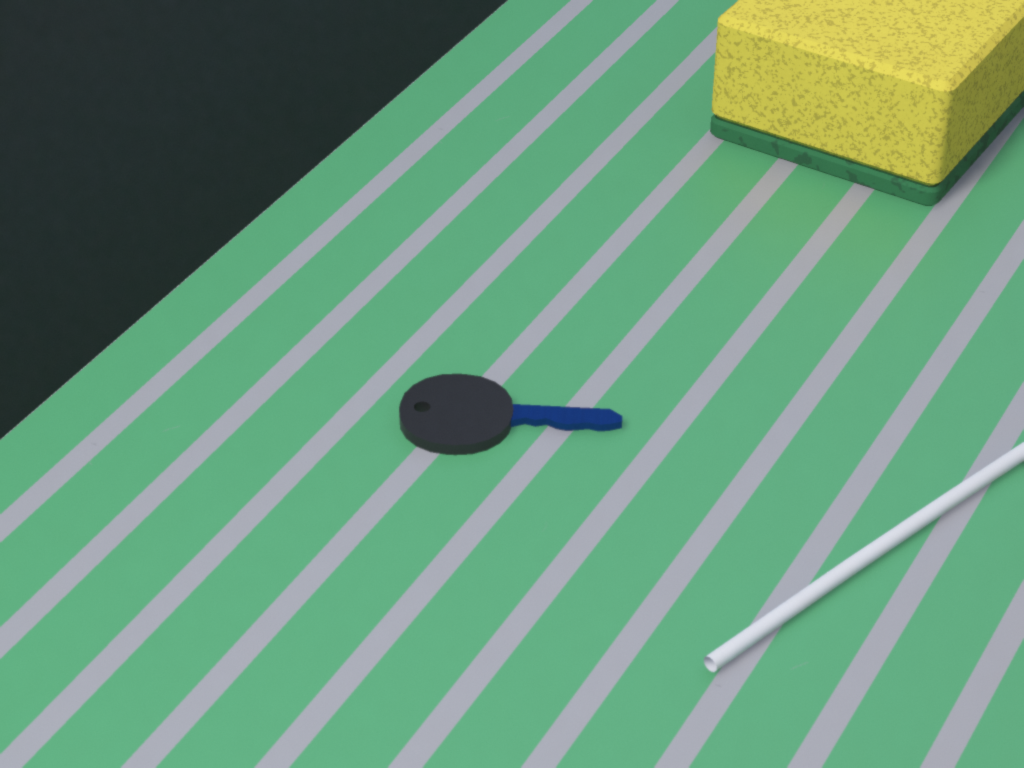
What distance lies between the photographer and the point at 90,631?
1.598ft

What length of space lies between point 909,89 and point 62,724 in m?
0.281

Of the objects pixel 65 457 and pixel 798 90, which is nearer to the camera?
pixel 65 457

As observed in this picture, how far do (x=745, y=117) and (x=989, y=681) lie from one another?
0.696 feet

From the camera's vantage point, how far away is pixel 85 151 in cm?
79.8

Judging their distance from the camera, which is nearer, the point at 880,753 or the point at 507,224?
the point at 880,753

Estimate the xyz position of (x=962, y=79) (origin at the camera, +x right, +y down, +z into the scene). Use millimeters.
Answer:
(119, -80, 600)

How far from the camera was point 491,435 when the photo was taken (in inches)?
21.07

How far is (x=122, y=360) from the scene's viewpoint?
1.845 feet

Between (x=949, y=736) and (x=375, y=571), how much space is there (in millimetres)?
129

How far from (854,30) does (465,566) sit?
205mm

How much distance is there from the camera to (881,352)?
1.860 ft

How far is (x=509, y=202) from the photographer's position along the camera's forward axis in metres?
0.619

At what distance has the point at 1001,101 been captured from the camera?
63.7cm

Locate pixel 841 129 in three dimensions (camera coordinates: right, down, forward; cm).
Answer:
(9.0, -6.9, 61.9)

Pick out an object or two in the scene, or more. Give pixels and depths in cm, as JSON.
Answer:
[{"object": "key", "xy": [482, 415], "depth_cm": 54.1}]

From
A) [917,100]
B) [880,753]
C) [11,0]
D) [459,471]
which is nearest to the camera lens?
[880,753]

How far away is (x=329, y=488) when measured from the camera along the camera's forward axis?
52.5 cm
